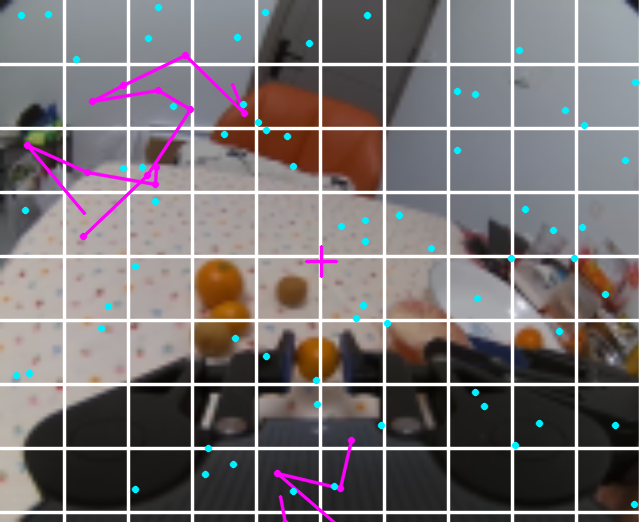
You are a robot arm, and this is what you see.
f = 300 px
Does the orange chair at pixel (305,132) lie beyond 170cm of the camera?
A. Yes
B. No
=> B
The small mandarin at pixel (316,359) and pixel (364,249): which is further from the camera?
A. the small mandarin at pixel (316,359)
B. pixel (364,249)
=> B
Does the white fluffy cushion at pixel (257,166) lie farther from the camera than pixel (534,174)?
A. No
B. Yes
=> A
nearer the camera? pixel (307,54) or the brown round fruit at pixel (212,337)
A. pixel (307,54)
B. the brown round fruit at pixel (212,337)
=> B
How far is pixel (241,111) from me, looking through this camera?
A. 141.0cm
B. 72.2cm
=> B
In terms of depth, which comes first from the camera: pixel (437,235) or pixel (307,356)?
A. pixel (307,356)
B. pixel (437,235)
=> A
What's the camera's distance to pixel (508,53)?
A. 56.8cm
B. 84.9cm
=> B
